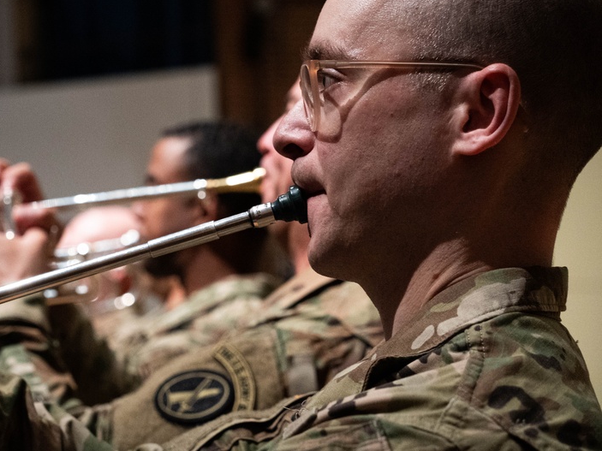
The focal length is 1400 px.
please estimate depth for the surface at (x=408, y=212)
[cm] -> 100.5
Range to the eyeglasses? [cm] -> 102.6
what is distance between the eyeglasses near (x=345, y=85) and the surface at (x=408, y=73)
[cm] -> 4.8
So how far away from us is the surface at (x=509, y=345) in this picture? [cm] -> 96.1
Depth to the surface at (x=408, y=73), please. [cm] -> 100.5
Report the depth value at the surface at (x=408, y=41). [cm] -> 101.0
